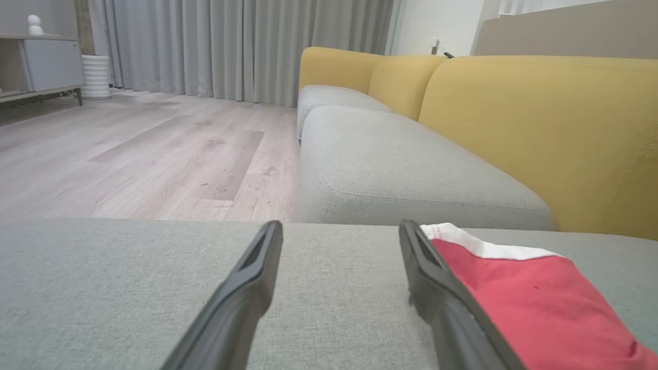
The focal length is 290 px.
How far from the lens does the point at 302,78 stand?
2.87m

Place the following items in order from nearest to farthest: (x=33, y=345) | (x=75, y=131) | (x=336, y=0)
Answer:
(x=33, y=345) → (x=75, y=131) → (x=336, y=0)

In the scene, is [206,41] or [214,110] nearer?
[214,110]

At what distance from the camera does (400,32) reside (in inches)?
114.53

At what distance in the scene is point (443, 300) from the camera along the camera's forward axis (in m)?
0.07

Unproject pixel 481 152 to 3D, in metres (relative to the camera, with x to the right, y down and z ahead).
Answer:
(0.527, -0.114, 1.005)

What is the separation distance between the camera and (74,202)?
1.04 metres

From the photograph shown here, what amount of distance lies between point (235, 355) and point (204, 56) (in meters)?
3.72

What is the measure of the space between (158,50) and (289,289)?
3735 mm

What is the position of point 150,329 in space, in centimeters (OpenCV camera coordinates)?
(-12.2, 9.9, 19.5)

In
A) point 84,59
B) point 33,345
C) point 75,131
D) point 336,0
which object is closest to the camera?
point 33,345

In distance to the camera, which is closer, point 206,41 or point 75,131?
point 75,131

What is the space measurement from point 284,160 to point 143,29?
2594mm

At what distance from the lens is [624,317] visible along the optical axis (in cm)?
24.4

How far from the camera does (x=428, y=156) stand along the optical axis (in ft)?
2.52

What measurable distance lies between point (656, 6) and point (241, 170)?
1.61m

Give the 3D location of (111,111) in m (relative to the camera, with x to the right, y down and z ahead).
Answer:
(-1.672, -0.567, 2.308)

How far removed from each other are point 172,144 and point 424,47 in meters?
1.95

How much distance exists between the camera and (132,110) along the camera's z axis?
2405 mm

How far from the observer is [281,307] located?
8.78 inches

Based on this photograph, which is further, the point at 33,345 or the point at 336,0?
the point at 336,0

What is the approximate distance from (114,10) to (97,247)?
12.411ft

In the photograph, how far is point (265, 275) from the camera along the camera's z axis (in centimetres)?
7.9
